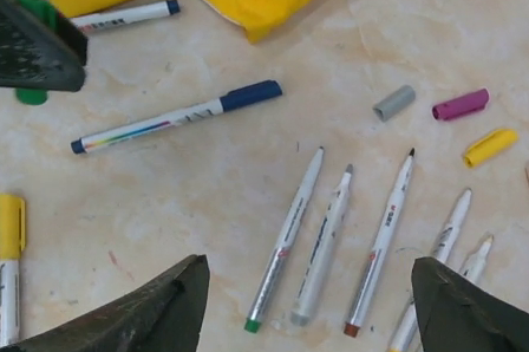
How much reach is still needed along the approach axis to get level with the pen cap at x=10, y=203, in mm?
About 101 mm along the axis.

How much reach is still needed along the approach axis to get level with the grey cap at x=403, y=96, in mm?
About 187 mm along the axis.

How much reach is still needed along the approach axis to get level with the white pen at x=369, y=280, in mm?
About 74 mm along the axis.

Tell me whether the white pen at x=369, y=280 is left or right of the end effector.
Right, that's it.

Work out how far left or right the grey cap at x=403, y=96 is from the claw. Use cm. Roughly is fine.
Probably 6 cm to the right.

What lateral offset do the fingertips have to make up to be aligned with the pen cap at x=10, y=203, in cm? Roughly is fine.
19 cm to the left or so.

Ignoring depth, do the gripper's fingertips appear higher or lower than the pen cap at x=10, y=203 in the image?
The gripper's fingertips are lower in the image.

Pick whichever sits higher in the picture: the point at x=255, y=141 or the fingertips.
In the picture, the point at x=255, y=141 appears higher than the fingertips.

